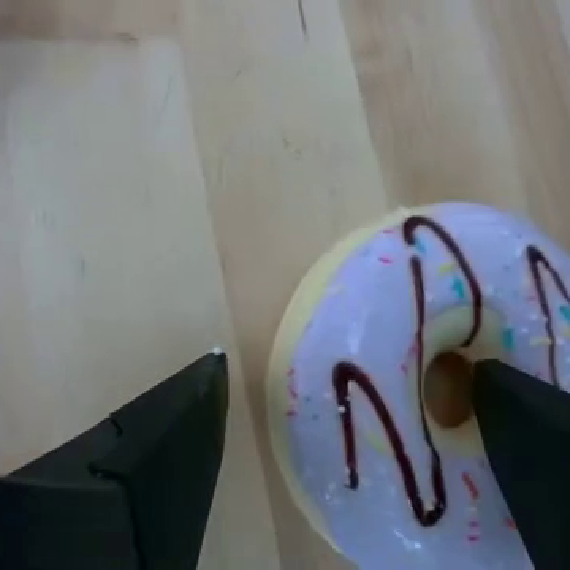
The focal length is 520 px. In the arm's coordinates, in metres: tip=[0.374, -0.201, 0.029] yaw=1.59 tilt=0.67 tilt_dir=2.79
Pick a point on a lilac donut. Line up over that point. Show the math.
Lilac donut: pixel (458, 372)
Going straight down, the gripper lands at: (359, 378)
Error right in the image ≈ 0.019 m
Error up in the image ≈ 0.001 m
Image right, in the arm's axes = (cos(yaw), sin(yaw)) = (cos(1.59), sin(1.59)) = (-0.019, 1.000)
Image up, in the arm's axes = (-sin(yaw), cos(yaw)) = (-1.000, -0.019)
Move = error right * image right + error up * image up = 0.019 * (-0.019, 1.000) + 0.001 * (-1.000, -0.019) = (-0.001, 0.019) m
New position = tip + move = (0.374, -0.201) + (-0.001, 0.019) = (0.373, -0.182) m
Length of the move = sqrt((-0.001)^2 + 0.019^2) = 0.019 m
Lined up before moving (within 0.02 m)? 0.019 < 0.02, so yes
